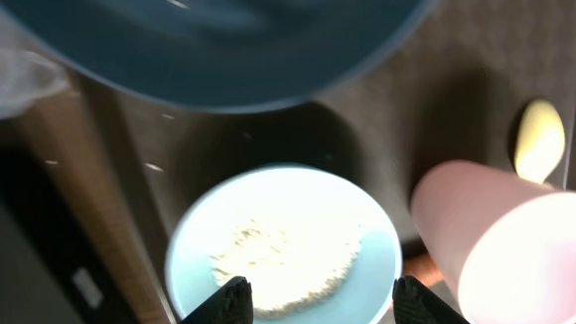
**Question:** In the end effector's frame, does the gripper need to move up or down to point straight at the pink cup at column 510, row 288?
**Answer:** down

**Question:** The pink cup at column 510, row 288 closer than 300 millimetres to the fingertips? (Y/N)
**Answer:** Y

